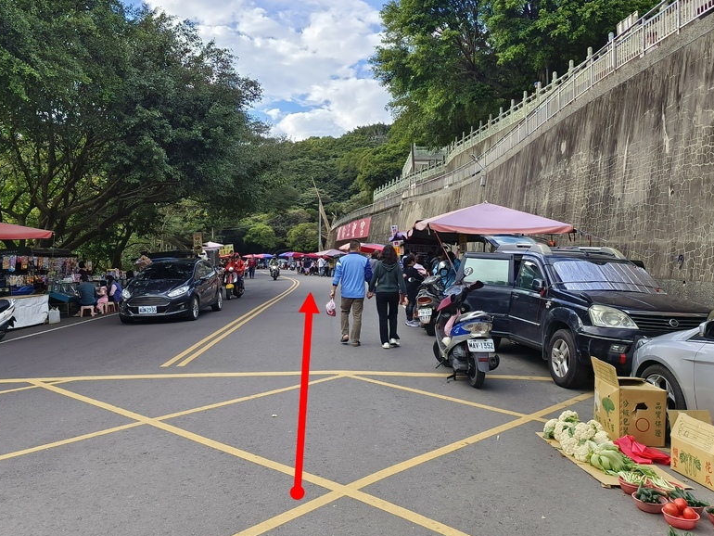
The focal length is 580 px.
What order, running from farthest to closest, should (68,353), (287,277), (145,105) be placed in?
(287,277), (145,105), (68,353)

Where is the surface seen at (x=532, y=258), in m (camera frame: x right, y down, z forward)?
(2.72, -0.16, 9.02)

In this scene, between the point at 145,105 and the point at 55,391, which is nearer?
the point at 55,391

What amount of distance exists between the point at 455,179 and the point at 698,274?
960 inches

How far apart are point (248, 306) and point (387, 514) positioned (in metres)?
16.7

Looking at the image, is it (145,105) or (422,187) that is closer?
(145,105)

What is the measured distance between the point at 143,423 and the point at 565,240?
17214 millimetres

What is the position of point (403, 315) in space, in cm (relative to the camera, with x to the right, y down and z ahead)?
(149, 150, 1862)

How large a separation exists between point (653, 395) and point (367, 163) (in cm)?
6944

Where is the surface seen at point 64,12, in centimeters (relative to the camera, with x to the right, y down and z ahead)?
(-638, -557, 1241)

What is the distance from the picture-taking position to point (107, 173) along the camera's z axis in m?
21.2

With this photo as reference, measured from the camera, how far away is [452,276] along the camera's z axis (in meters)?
11.4

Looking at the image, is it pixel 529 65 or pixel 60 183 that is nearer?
pixel 60 183

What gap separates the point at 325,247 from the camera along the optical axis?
262 feet

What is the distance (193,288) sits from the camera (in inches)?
618

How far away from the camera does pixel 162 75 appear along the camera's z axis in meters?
17.5

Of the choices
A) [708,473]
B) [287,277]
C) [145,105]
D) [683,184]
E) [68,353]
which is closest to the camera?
[708,473]

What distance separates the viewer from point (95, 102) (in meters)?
16.4

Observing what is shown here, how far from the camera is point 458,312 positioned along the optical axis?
8279 millimetres

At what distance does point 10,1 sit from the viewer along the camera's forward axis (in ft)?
34.2

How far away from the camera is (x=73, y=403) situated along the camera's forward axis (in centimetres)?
677

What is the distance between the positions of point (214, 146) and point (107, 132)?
322 cm

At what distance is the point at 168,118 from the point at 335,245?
174 feet
